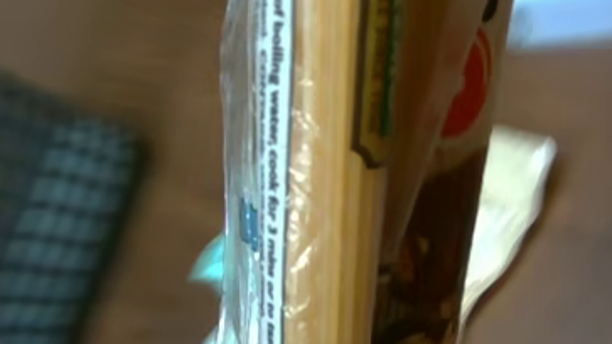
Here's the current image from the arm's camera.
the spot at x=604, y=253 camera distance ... 13 inches.
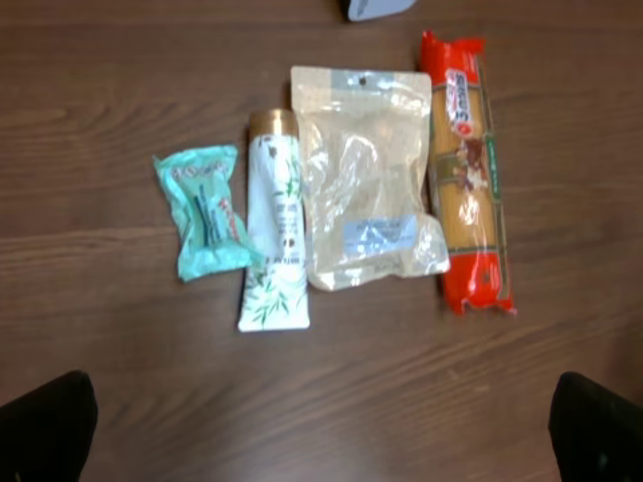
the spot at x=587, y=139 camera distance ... 22 inches.
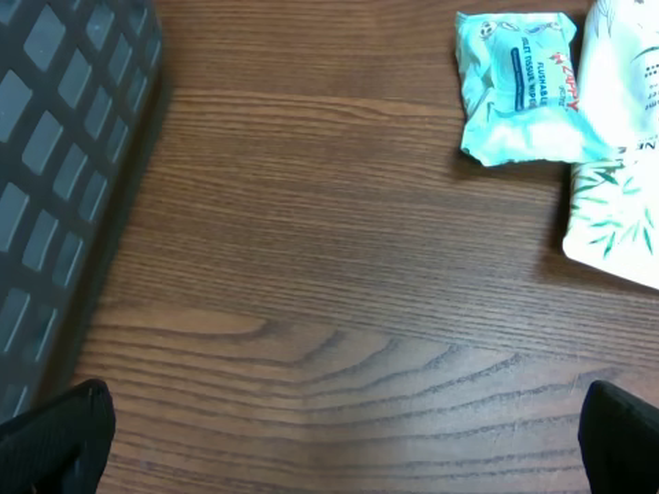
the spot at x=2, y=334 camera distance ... 7 inches.
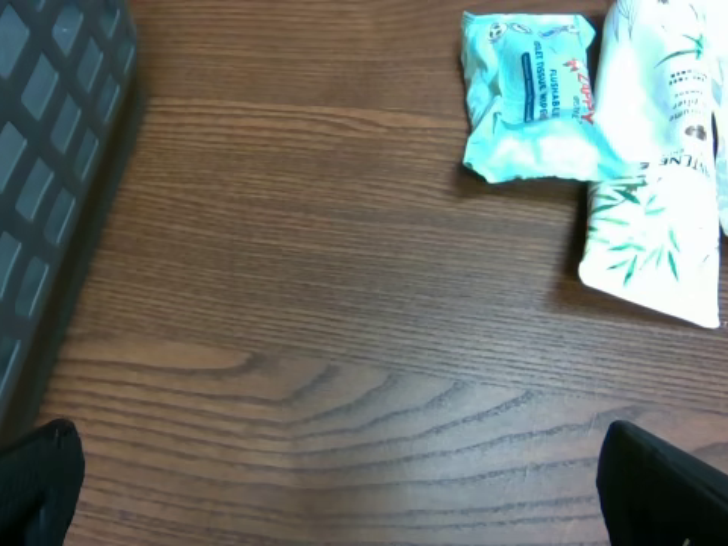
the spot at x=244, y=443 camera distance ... 9 inches.
